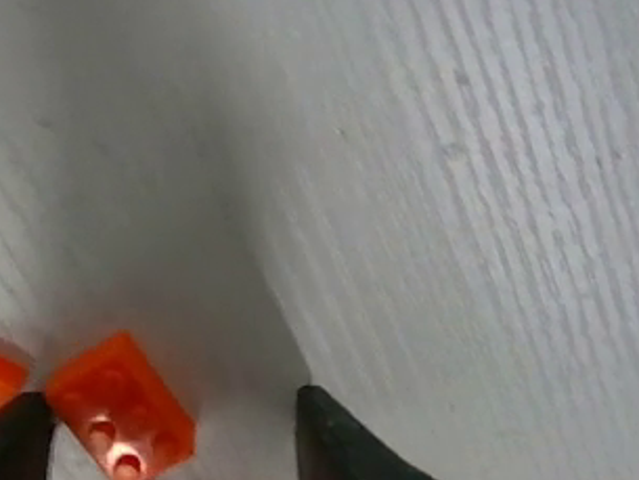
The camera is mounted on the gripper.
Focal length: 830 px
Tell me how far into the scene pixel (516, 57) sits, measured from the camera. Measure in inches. It's roughly 5.3 in from the lens.
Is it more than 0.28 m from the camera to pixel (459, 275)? no
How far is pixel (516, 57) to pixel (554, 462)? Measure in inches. Roughly 3.0 in.
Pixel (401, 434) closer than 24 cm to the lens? yes
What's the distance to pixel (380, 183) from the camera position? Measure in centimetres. Depth: 13.9 cm.
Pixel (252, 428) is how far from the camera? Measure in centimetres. Looks like 15.1 cm.
